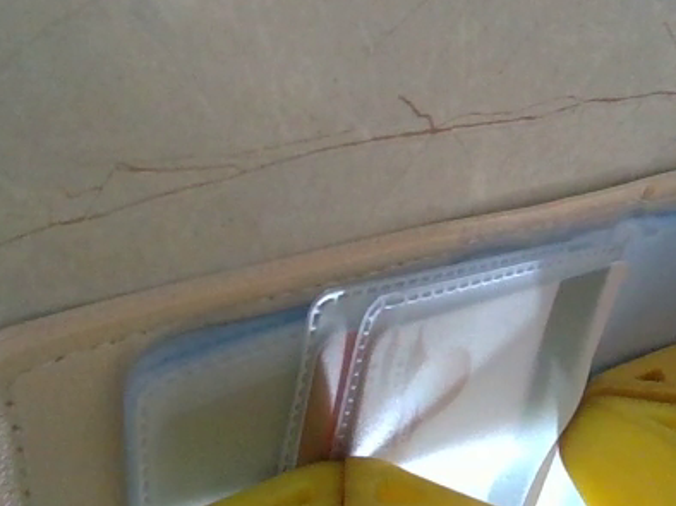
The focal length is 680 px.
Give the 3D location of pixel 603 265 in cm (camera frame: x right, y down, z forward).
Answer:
(4.5, 0.2, 11.5)

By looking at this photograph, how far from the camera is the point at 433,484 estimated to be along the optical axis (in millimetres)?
81

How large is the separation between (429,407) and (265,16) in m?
0.067

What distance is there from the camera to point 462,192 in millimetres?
90

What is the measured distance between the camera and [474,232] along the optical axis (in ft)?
0.308

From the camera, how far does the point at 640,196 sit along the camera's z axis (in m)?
0.115

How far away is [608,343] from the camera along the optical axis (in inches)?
5.13

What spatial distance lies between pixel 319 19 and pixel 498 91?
2.9 cm

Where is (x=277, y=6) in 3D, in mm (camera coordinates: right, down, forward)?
(-6, -23, 61)

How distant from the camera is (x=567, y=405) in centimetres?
12.9

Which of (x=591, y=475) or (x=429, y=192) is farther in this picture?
(x=591, y=475)

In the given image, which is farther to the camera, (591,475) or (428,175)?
(591,475)

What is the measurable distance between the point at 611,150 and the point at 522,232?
2.1 centimetres

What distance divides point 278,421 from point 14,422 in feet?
0.105

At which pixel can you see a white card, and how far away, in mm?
(455, 385), 106 mm

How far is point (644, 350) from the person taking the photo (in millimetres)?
140

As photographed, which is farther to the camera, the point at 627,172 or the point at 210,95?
the point at 627,172

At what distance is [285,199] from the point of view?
73 millimetres
